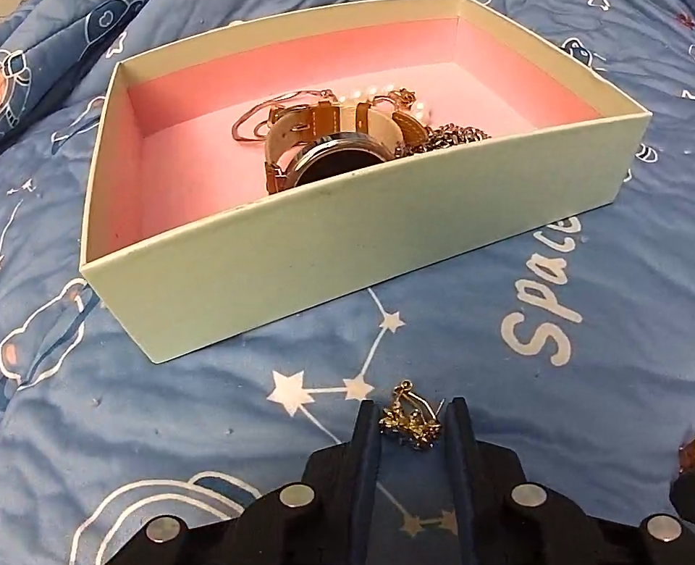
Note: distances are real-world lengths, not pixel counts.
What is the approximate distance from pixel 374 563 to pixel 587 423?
72 millimetres

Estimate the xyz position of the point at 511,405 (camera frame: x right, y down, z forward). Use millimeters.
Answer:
(47, 35, 118)

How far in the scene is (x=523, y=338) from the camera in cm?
13.0

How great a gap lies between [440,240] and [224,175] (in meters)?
0.10

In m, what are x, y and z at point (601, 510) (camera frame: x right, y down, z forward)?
(0.067, 0.063, 0.095)

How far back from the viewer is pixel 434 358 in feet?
0.42

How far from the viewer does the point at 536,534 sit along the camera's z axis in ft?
0.21

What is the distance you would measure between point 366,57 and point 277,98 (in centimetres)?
5.7

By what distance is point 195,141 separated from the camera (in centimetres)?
21.1

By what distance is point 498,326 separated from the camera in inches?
5.26

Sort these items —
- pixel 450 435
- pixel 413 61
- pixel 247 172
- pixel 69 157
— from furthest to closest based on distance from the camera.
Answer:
pixel 413 61
pixel 69 157
pixel 247 172
pixel 450 435

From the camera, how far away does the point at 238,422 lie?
0.12 meters

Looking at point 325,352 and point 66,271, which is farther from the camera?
point 66,271

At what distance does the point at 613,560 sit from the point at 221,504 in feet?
0.31

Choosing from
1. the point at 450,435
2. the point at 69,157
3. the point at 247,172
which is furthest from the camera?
the point at 69,157

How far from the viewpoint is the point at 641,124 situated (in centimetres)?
13.4

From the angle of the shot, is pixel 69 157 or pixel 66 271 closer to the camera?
pixel 66 271

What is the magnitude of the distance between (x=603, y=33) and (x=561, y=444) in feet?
1.09

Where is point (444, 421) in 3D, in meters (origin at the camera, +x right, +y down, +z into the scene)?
(0.026, 0.037, 0.114)

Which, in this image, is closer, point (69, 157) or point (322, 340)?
point (322, 340)

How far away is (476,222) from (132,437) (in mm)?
130

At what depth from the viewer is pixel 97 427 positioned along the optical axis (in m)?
0.12

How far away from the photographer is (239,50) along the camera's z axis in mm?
206
